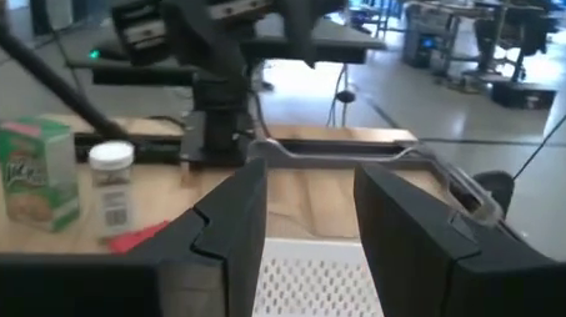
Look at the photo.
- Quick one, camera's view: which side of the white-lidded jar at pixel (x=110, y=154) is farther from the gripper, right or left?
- Left.
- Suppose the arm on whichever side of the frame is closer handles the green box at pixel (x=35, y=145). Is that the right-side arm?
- No.
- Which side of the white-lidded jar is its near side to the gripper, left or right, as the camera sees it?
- Right.
